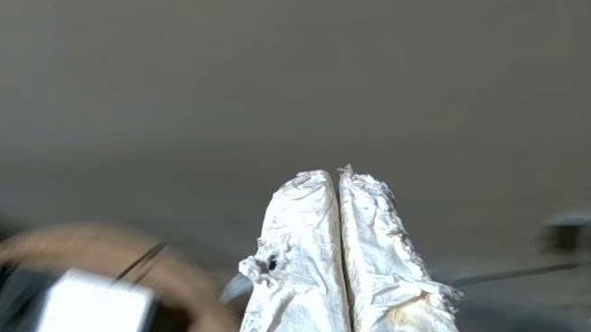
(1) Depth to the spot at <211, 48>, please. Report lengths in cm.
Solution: Somewhere near 37.2 cm.
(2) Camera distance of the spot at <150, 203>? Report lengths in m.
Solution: Roughly 0.673 m.
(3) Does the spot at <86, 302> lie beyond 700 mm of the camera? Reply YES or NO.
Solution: NO
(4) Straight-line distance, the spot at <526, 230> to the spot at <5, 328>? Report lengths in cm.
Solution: 47.6 cm
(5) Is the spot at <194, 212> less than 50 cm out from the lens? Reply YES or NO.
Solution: NO
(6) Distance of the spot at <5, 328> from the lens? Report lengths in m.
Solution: The depth is 0.400 m.
